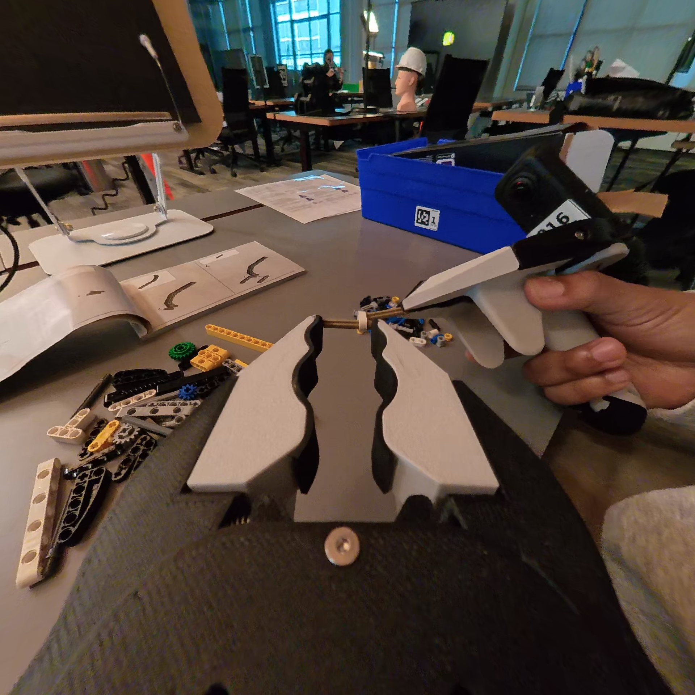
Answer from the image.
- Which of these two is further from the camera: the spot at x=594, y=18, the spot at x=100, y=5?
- The spot at x=594, y=18.
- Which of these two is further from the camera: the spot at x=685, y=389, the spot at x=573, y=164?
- The spot at x=573, y=164.
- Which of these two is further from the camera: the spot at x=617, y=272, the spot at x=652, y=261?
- The spot at x=652, y=261.
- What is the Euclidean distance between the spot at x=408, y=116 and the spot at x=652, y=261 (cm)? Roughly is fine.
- Around 187 centimeters.
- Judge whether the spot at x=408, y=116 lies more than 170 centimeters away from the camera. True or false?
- True.
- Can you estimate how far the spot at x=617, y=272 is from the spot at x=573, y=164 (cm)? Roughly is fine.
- Around 24 centimeters.
